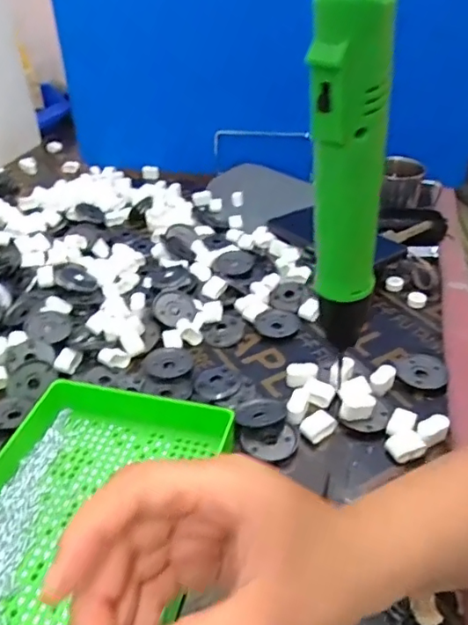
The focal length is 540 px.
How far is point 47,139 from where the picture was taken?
1.015 metres

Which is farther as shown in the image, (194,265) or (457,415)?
(194,265)

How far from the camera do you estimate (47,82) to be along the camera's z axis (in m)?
1.057

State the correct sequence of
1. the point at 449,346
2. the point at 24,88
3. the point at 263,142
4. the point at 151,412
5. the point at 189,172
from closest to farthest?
the point at 151,412
the point at 449,346
the point at 263,142
the point at 189,172
the point at 24,88

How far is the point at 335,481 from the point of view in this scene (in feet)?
1.282

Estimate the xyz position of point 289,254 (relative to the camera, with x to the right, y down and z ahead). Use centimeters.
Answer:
(6.4, -6.6, 61.1)

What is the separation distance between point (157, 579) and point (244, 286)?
1.277ft

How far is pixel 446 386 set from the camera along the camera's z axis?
0.461m

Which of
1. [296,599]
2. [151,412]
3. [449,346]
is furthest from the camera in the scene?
[449,346]

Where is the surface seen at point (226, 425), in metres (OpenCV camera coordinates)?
(-0.006, 0.082, 0.391)

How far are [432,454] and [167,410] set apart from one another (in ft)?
0.667

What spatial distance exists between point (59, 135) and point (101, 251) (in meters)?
0.482

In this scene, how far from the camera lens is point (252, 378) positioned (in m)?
0.473

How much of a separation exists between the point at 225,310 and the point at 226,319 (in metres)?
0.020

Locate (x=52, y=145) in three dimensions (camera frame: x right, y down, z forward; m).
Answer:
(-0.343, -0.315, 0.995)

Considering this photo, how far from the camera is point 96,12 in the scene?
62.3 centimetres

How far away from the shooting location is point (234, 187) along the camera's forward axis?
0.798 meters

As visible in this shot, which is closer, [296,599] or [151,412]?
[296,599]

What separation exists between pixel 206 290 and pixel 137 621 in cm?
37.0

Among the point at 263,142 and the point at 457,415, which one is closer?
the point at 457,415

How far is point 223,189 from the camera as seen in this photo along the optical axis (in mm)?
804

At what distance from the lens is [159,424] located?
1.354 ft

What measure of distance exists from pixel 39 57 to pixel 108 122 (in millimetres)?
359
